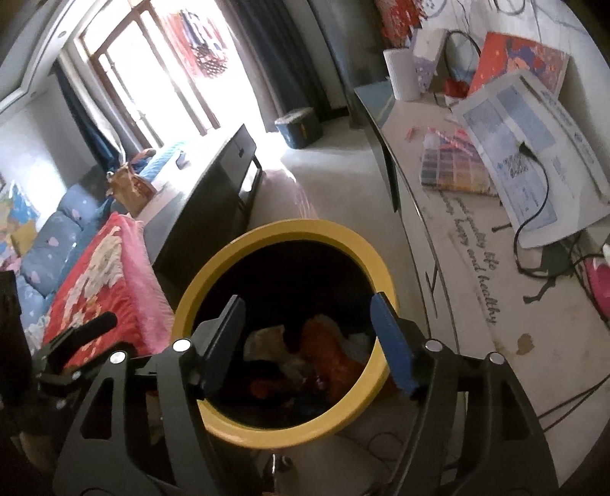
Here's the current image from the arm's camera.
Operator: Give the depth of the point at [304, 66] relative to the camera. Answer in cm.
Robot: Looks like 149.3 centimeters.
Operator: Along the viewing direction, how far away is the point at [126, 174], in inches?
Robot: I'd say 35.8 inches.
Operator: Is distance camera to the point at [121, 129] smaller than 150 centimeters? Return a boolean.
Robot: false
